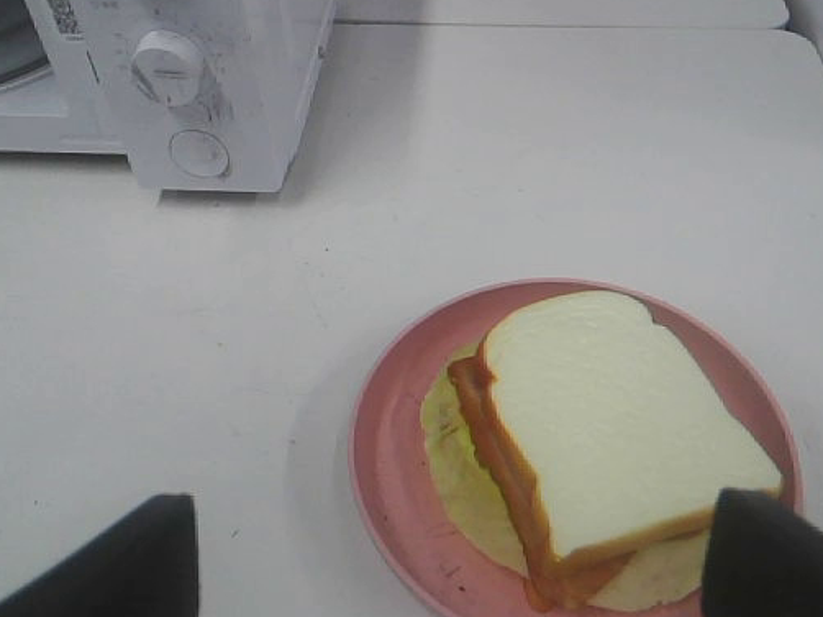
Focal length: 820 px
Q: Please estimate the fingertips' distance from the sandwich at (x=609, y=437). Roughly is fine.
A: ~25 cm
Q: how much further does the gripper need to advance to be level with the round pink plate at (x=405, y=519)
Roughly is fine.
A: ~23 cm
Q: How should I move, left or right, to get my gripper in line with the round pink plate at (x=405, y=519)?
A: left
